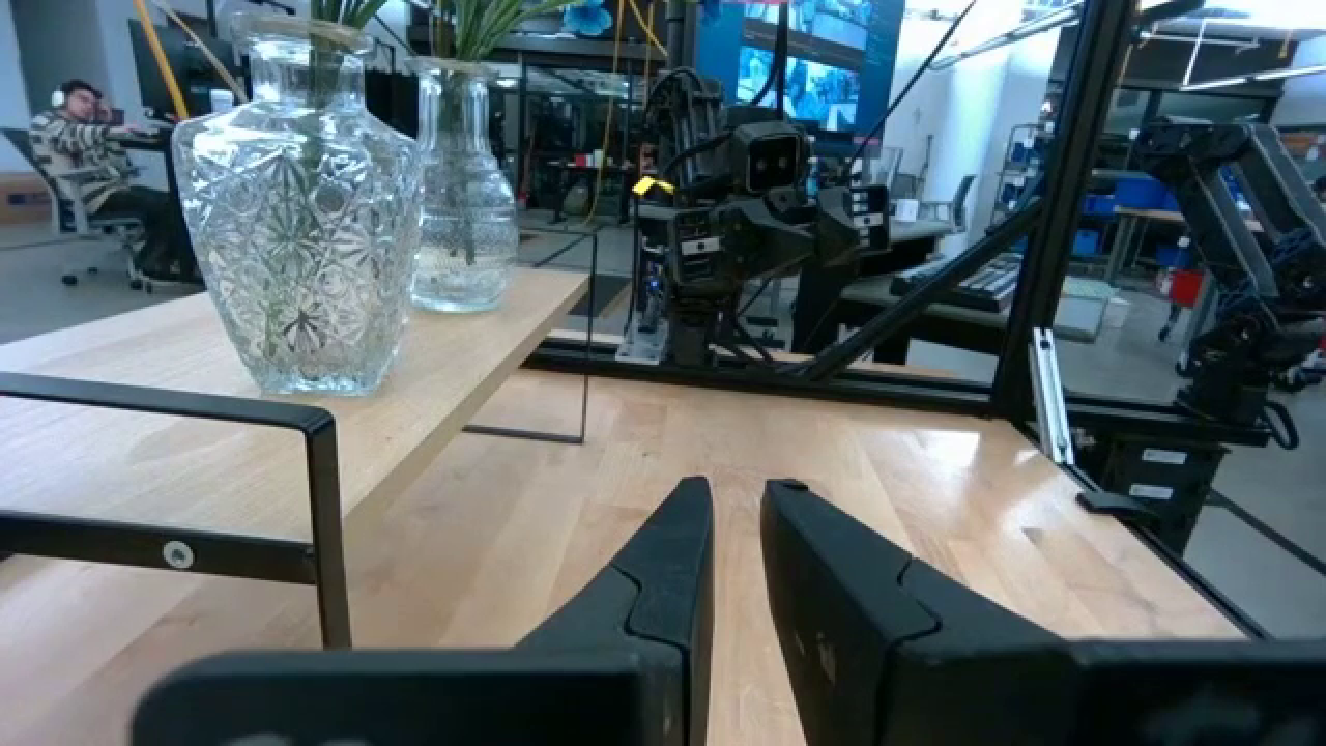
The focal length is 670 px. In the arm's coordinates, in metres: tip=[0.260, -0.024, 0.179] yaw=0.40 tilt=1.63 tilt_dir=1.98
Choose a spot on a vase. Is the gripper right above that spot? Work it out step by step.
Vase: at (297, 173)
Spot straight below the gripper: below the image
Offset right in the image ≈ -0.134 m
Offset up in the image ≈ 0.122 m
Image right, in the arm's axes = (cos(yaw), sin(yaw)) = (cos(0.40), sin(0.40)) = (0.921, 0.389)
Image up, in the arm's axes = (-sin(yaw), cos(yaw)) = (-0.389, 0.921)
Move = offset right × image right + offset up × image up = -0.134 × (0.921, 0.389) + 0.122 × (-0.389, 0.921) = (-0.171, 0.060) m
Goal = tip + move = (0.260, -0.024) + (-0.171, 0.060) = (0.089, 0.036) m
Length of the move = √((-0.171)² + 0.060²) = 0.181 m
Lined up (within 0.02 m)? 0.181 ≥ 0.02, so no
